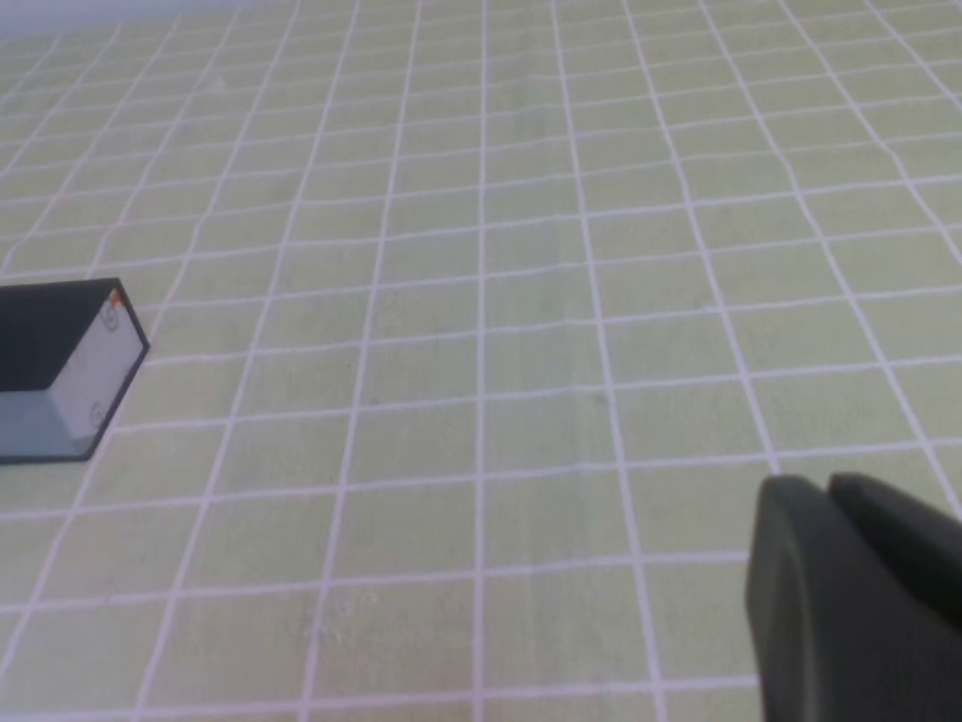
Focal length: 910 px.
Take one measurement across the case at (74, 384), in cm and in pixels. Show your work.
Actual size ~ 7.6 cm
Opposite edges: (74, 282), (74, 459)
Size in the image = 459 - 282 = 177 px
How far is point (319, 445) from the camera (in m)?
0.352
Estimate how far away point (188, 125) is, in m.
0.599
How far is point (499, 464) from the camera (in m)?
0.334
